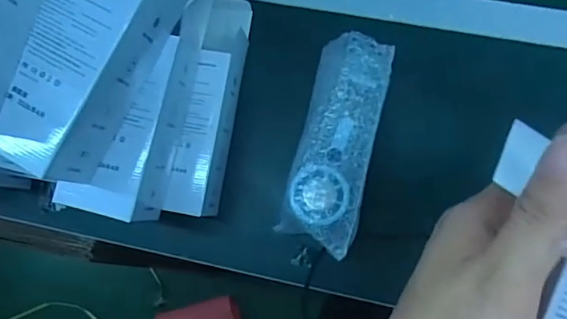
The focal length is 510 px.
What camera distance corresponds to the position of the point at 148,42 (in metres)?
0.407

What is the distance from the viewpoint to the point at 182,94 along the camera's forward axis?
48.8cm

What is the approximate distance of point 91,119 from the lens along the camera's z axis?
38.6 cm

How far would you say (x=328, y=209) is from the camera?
0.488 m

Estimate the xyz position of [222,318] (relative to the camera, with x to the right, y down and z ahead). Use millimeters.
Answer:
(-150, 390, 1257)

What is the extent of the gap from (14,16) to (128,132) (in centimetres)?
12.5

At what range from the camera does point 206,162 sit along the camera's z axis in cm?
50.4

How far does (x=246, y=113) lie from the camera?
0.586 m

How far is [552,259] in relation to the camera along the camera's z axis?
0.568ft

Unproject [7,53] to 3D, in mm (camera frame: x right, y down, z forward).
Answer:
(-192, -74, 358)

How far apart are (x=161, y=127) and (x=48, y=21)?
12.5 cm

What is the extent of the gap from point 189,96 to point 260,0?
147 millimetres

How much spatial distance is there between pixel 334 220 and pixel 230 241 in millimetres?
150

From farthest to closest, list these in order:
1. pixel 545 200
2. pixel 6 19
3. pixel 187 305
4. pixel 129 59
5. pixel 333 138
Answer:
pixel 187 305 → pixel 333 138 → pixel 129 59 → pixel 6 19 → pixel 545 200

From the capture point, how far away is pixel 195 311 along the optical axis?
1254mm

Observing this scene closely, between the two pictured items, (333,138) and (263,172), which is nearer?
(333,138)

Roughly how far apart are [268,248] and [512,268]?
43.9 cm

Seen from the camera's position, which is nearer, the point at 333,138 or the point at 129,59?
the point at 129,59

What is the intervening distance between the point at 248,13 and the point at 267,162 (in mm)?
171

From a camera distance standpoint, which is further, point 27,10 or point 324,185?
point 324,185

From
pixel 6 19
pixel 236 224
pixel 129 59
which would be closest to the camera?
pixel 6 19

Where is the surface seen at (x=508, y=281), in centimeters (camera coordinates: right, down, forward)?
(7.6, 4.1, 17.4)

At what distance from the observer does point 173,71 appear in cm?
44.8
